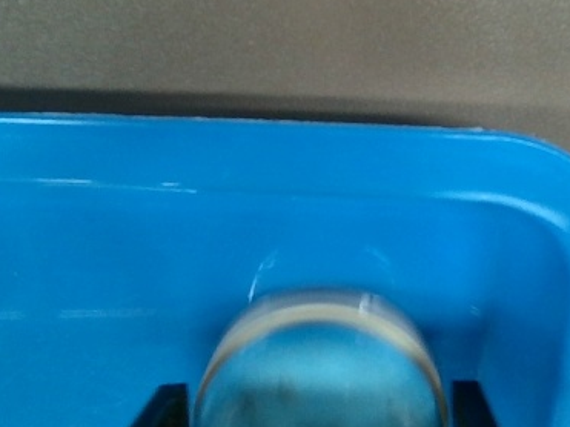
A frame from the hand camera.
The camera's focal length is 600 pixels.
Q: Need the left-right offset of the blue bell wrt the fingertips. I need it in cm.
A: 0.3 centimetres to the right
